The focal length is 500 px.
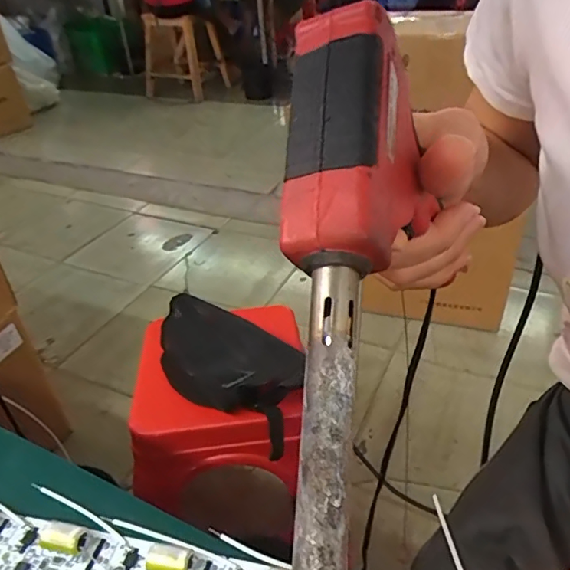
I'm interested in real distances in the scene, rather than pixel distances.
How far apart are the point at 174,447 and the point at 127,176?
5.869 ft

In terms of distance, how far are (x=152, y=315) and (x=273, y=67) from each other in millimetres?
1837

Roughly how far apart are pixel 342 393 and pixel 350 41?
0.101 m

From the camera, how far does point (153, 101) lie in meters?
2.677

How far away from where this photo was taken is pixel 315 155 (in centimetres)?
14.0

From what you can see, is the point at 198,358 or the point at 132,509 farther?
the point at 198,358

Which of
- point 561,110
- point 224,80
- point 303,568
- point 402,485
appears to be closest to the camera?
point 303,568

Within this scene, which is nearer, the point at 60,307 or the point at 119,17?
the point at 60,307

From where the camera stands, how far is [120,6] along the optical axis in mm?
2202

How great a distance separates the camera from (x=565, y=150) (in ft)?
0.754

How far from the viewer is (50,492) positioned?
17.1cm

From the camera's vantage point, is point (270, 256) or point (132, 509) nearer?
point (132, 509)

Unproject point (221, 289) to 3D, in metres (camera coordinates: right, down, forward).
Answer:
(-0.192, 0.015, 1.497)

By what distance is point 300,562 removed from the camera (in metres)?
0.114

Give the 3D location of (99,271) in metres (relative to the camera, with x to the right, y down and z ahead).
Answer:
(-0.674, -0.048, 1.811)

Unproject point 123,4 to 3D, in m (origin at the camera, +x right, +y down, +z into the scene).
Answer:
(-0.712, -1.236, 2.224)

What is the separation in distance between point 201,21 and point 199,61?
21.7 centimetres

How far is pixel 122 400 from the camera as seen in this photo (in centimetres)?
127.5

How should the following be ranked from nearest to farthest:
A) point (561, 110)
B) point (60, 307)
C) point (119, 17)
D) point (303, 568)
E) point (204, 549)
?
point (303, 568) → point (204, 549) → point (561, 110) → point (60, 307) → point (119, 17)

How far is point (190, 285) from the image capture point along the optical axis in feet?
5.060

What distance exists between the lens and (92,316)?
151.4 centimetres

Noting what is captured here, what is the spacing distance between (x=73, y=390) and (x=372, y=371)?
77.6 centimetres

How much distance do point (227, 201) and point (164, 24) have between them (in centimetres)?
86.8
